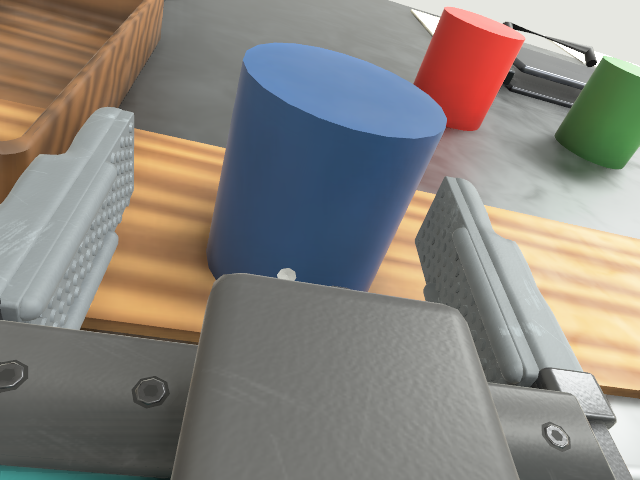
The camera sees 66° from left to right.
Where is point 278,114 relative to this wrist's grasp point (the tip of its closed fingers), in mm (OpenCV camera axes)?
(-4, -22, 2)

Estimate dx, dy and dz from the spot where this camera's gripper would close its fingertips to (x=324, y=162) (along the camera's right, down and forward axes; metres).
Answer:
(0.011, -0.007, 0.005)

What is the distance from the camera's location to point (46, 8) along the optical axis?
1.319 feet

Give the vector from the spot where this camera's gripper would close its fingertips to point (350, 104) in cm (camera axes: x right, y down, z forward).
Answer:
(2.0, -2.9, 1.3)

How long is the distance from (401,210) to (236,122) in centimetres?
7.1

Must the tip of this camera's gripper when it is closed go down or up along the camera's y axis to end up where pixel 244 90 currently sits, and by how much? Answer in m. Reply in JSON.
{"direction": "up", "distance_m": 0.033}

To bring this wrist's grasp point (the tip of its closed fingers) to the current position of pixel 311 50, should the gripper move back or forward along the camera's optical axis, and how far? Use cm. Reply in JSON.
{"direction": "forward", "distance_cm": 5.1}

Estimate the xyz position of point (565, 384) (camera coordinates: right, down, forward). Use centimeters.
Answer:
(4.8, 2.8, 9.6)

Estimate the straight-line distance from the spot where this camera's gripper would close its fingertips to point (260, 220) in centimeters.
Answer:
3.0

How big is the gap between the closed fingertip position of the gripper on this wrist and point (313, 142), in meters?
0.015

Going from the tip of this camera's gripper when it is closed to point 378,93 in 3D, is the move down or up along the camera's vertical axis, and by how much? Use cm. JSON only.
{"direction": "up", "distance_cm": 3.8}

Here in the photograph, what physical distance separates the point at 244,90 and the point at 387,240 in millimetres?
80

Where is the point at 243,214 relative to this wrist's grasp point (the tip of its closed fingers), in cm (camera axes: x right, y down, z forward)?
(-1.9, 0.9, 2.9)

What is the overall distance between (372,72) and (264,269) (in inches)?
3.73

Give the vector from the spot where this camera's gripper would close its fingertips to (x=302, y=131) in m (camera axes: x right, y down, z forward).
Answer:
(0.004, -0.016, 0.001)

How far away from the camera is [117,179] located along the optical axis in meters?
0.134

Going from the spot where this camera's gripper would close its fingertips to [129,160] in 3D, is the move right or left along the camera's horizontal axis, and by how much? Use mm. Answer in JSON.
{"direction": "left", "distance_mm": 46}

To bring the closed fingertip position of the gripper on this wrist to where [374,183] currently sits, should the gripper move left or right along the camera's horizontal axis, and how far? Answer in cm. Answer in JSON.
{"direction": "right", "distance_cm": 2.9}

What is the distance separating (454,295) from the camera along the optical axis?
0.446 feet

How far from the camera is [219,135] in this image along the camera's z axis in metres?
0.330
